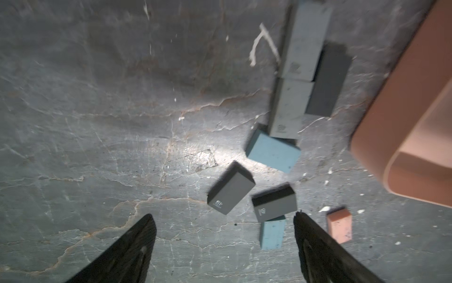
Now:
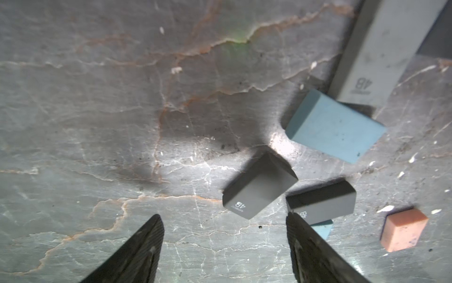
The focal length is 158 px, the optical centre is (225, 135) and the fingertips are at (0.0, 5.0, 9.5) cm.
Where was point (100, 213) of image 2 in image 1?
[118, 212]
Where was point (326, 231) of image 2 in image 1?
[281, 226]
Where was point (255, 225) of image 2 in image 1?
[232, 223]
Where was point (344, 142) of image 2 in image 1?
[278, 159]
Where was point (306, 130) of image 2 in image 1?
[255, 152]
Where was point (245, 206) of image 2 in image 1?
[222, 204]
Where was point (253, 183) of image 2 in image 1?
[227, 186]
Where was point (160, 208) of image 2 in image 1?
[162, 208]
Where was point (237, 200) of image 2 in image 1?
[217, 199]
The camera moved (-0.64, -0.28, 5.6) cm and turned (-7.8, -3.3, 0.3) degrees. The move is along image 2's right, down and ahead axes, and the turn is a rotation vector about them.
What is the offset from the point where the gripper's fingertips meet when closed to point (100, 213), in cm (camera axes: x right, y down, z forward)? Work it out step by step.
Same point in image 1: (118, 212)
Lens distortion: small
With the camera's turn undone = (118, 212) rotated by (7.8, 3.3, -0.3) degrees = (136, 185)
Shift in x = 136 - 100 = 36 px
Pixels from centre = 136 - 225 = -89 px
Depth = (focal length · move right - pixels from centre · move ahead) / shift = (158 · (-0.64) - (-89) · 5.6) / 36 = (-101.12 - (-498.4)) / 36 = 397.28 / 36 = 11.0 cm
Right of the camera ≈ -8.7 cm
Down from the camera ≈ 5.1 cm
From the fingertips = (right, down, depth) - fingertips = (-8.7, 5.1, 11.0) - (0.0, 5.0, 9.5) = (-8.7, 0.1, 1.5) cm
Between the fingers? no
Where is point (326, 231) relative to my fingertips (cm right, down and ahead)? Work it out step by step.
Same point in image 1: (281, 226)
Lens distortion: small
With the camera's turn undone = (281, 226) rotated by (7.8, 3.3, -0.3) degrees = (288, 201)
Shift in x = 288 - 326 = -38 px
Pixels from centre = 288 - 225 = 63 px
Depth = (focal length · move right - pixels from centre · move ahead) / shift = (158 · (-0.64) - 63 · 5.6) / (-38) = (-101.12 - 352.8) / (-38) = -453.92 / (-38) = 11.9 cm
Right of the camera ≈ 7.6 cm
Down from the camera ≈ 6.8 cm
From the fingertips = (right, down, depth) - fingertips = (7.6, 6.8, 11.9) - (0.0, 5.0, 9.5) = (7.6, 1.8, 2.4) cm
Between the fingers? no
